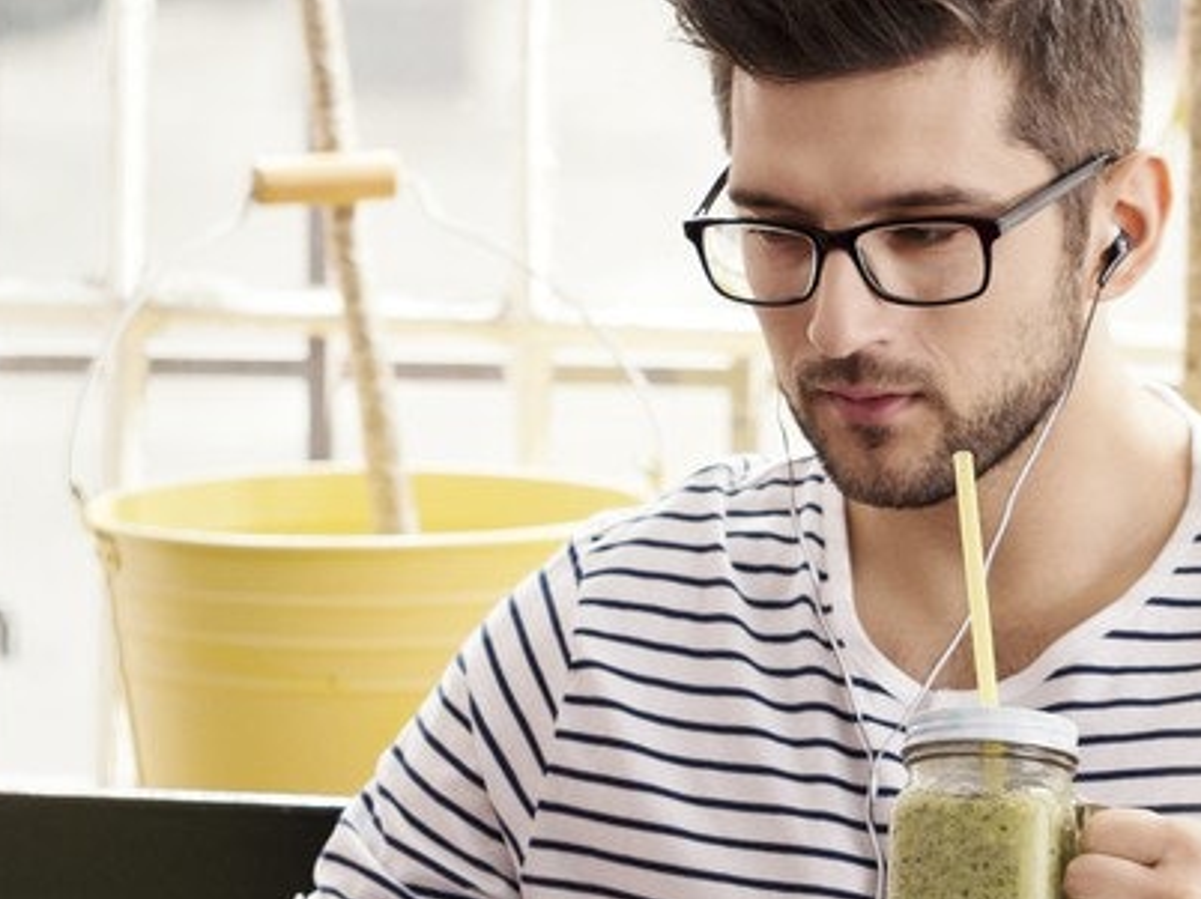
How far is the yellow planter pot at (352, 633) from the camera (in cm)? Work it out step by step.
Opposite edges: (86, 504), (626, 500)
Real size ≈ 27.8 cm
Size in pixels = √((626 − 86)² + (504 − 500)²) = 540 px
Focal length ≈ 9400 px
Depth = focal length × real size / size in pixels = 9400 × 27.8 / 540 = 483.9 cm
